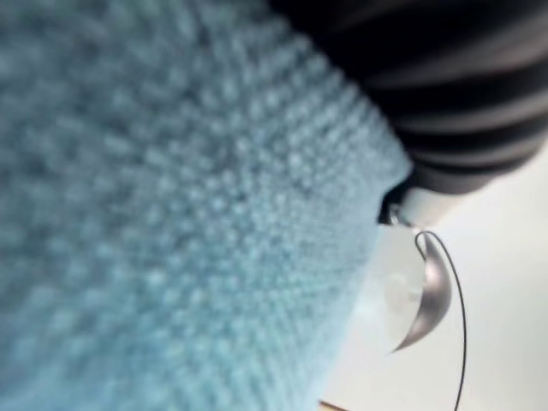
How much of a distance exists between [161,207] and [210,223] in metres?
0.013

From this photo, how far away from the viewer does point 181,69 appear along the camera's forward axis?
0.145 ft

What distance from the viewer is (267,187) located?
0.084m

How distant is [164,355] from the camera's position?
67mm

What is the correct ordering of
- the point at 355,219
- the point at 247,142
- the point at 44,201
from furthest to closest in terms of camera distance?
1. the point at 355,219
2. the point at 247,142
3. the point at 44,201

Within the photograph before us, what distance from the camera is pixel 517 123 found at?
2.82 inches

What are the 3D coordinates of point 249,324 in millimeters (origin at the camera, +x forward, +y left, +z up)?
(82, 10, -35)

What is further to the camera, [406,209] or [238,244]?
[406,209]

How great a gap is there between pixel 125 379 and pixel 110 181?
2.02 inches

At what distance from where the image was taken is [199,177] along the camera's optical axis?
0.068 meters

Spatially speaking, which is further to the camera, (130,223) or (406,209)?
(406,209)

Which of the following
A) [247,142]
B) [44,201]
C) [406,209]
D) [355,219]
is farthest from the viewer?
[406,209]

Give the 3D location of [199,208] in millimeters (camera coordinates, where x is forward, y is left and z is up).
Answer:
(70, 22, 1)

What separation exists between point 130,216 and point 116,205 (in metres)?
0.022

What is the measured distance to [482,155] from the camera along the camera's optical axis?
0.083 meters

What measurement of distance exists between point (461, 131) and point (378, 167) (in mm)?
23

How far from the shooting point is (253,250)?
7.8 cm

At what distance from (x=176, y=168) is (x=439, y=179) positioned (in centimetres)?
10.4

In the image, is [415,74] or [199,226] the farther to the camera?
[199,226]

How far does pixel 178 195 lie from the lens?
0.222ft

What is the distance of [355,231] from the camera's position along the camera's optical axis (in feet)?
0.314

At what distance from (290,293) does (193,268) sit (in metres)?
0.036

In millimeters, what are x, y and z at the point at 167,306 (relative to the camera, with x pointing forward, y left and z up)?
(70, 30, -25)
